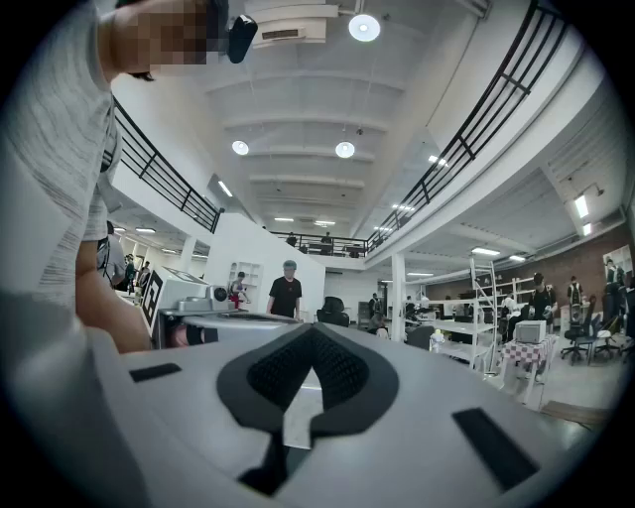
(1) What depth does the camera see the point at [385, 249] at?
A. 1.15 metres B. 2.16 metres C. 4.09 metres D. 0.61 metres
Solution: C. 4.09 metres
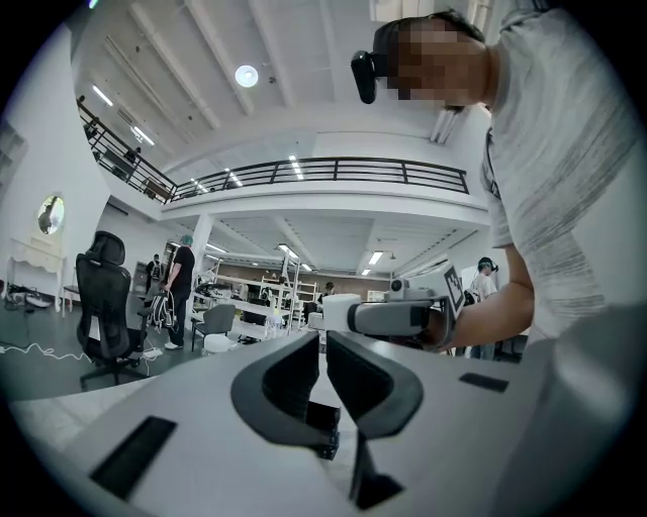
(2) What depth does the camera see the point at [364, 169] at?
A. 2.53 metres B. 17.32 metres C. 9.12 metres D. 4.80 metres
Solution: A. 2.53 metres
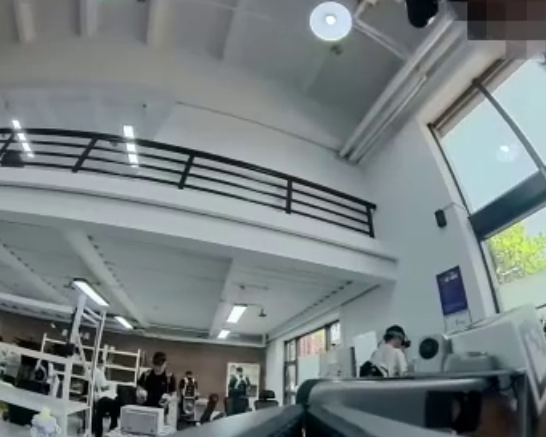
(3) What depth does the camera see the point at [458, 235] at?
A. 1.38 metres B. 0.93 metres C. 2.05 metres D. 0.63 metres
Solution: C. 2.05 metres
